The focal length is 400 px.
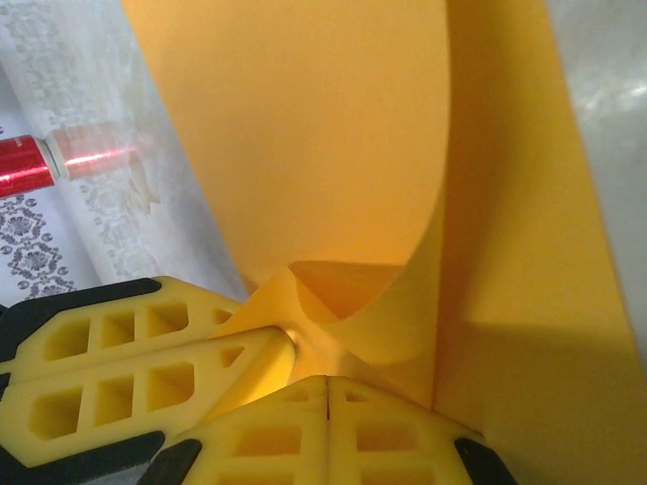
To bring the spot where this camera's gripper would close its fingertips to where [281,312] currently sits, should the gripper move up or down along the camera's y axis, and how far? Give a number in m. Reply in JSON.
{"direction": "up", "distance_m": 0.019}

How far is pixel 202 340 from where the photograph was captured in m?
0.097

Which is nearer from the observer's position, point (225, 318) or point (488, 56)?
point (488, 56)

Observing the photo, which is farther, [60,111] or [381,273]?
[60,111]

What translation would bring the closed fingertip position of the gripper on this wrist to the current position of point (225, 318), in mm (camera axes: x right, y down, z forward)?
(-26, -16, 12)

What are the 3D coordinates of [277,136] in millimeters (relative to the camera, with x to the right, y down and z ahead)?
(-9, -21, 77)

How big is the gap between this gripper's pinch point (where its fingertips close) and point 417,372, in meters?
0.031

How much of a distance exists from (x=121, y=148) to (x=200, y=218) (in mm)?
83

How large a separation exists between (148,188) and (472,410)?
0.159m

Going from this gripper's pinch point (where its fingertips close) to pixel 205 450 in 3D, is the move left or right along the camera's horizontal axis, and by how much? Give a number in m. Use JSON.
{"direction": "left", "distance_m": 0.019}

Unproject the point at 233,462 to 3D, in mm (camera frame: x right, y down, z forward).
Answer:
(-13, 32, 58)

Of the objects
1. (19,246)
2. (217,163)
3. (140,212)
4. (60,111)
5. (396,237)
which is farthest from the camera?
(19,246)

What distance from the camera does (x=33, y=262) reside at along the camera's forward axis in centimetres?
62.1

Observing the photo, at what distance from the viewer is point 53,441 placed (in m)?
0.079

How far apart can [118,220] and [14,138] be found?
322 mm

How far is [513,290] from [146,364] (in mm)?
80

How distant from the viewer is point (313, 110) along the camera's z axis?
0.215 ft

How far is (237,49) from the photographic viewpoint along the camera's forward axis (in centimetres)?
7.6

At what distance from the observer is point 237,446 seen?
0.065 m

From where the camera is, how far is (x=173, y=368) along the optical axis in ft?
0.303

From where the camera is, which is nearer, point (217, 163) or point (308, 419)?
point (308, 419)

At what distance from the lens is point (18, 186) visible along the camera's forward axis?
46.7cm

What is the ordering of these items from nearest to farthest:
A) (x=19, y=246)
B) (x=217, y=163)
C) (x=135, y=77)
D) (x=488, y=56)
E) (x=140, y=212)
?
(x=488, y=56) → (x=217, y=163) → (x=135, y=77) → (x=140, y=212) → (x=19, y=246)

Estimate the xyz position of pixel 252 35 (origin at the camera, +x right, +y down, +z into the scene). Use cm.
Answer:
(-1.3, -3.8, 7.1)

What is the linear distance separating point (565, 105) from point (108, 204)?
0.300 meters

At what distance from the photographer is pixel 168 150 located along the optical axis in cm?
13.3
